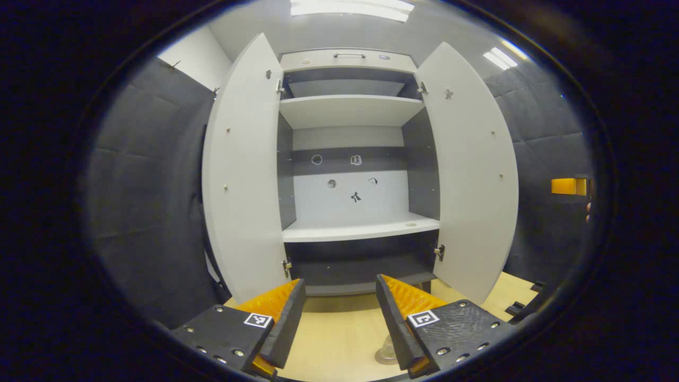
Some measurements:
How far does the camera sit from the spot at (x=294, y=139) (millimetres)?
Close to 696 millimetres.
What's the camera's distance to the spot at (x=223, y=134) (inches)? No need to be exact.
Approximately 8 inches.
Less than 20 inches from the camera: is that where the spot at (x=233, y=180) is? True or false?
True
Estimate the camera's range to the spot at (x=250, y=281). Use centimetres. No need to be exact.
Around 23 centimetres.
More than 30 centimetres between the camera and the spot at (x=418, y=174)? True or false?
True
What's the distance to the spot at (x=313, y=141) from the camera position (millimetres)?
Roughly 705 millimetres.
